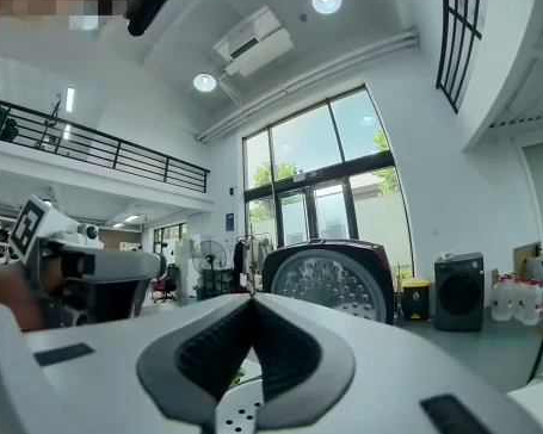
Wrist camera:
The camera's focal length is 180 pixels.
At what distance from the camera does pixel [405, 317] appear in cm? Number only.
212

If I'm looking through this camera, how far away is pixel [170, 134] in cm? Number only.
443

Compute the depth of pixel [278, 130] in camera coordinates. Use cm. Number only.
460

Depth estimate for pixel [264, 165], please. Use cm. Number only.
470

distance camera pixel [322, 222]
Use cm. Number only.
367

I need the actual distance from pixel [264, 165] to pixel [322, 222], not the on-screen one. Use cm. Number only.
221

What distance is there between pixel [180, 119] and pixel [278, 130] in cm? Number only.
302

